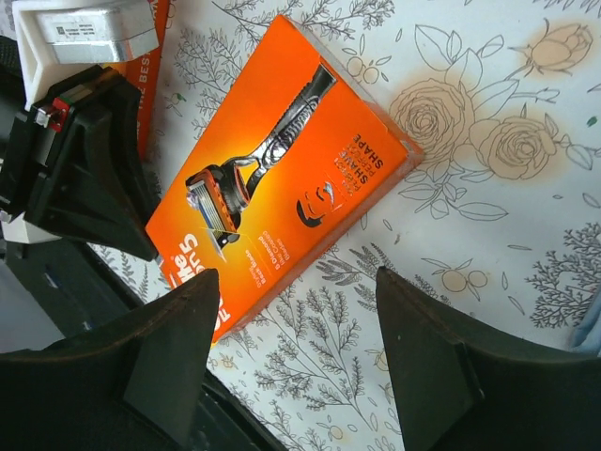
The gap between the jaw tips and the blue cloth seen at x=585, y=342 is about 11.5 cm.
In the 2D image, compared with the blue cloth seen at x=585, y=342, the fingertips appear higher.
